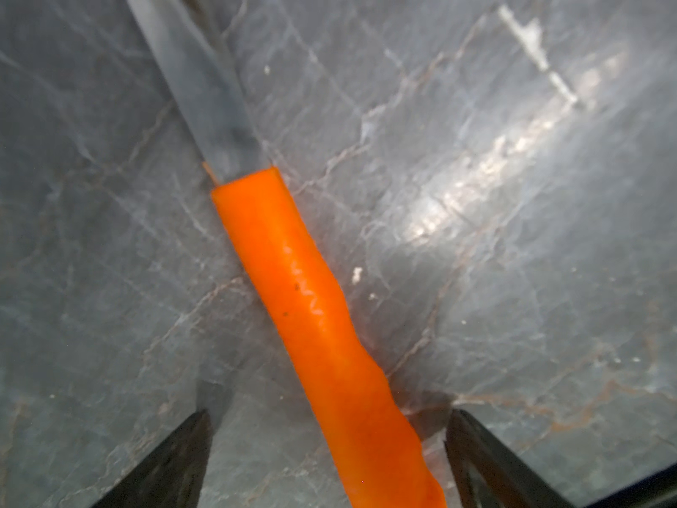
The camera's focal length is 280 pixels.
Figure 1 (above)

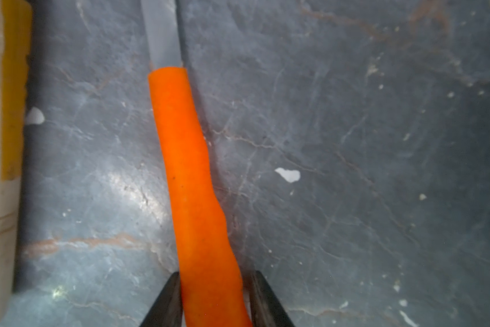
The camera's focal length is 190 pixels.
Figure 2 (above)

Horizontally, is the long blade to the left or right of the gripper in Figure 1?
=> left
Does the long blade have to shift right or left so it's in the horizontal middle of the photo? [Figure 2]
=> right
